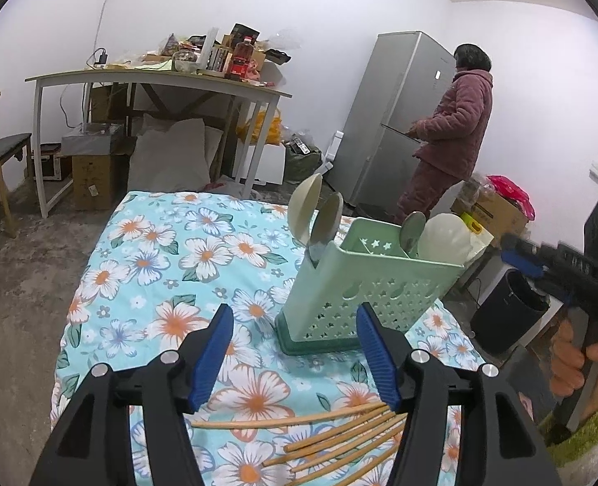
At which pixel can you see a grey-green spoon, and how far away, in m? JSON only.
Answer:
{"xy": [411, 228], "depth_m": 0.265}

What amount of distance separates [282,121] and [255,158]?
1.279 m

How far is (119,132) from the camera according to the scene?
0.983 m

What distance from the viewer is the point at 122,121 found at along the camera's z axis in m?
1.067

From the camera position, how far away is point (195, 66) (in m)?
0.870

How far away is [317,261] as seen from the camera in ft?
0.702

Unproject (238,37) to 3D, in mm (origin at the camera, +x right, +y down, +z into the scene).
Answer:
(-399, -1384, 1255)

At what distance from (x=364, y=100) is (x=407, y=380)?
229.6cm

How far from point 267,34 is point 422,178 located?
1645 mm

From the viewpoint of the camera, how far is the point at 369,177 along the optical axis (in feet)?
6.294

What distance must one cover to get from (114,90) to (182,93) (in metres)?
0.516

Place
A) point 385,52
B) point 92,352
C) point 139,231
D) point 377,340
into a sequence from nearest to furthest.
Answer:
point 377,340 < point 92,352 < point 139,231 < point 385,52

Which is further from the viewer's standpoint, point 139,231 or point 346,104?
point 346,104

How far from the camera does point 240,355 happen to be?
21.2cm

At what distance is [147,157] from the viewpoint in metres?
1.114

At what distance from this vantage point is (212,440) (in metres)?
0.146

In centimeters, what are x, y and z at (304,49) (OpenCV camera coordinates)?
(5.1, -164.5, 169.2)

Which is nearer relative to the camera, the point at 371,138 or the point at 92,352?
the point at 92,352
